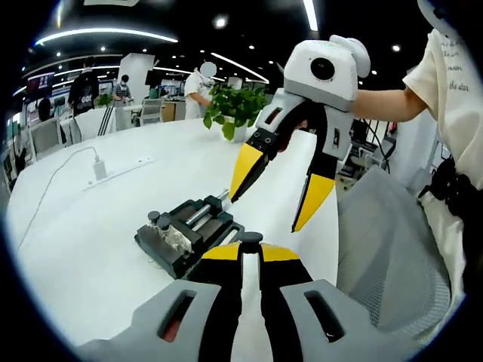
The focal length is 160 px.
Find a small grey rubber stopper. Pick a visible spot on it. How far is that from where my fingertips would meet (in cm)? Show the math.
Where the fingertips would meet: pixel (251, 250), depth ≈ 11.6 cm
Small grey rubber stopper: pixel (250, 237), depth ≈ 11.7 cm
Ahead = object depth - fingertip depth = 11.7 - 11.6 = 0.1 cm
Right of the fingertips ≈ 0.0 cm
Down from the fingertips ≈ -1.1 cm
Distance = sqrt(ahead^2 + right^2 + down^2) = sqrt(0.1^2 + 0.0^2 + (-1.1)^2) = 1.1 cm
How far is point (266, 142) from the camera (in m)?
0.14
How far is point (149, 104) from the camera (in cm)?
238.7
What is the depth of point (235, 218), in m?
0.30
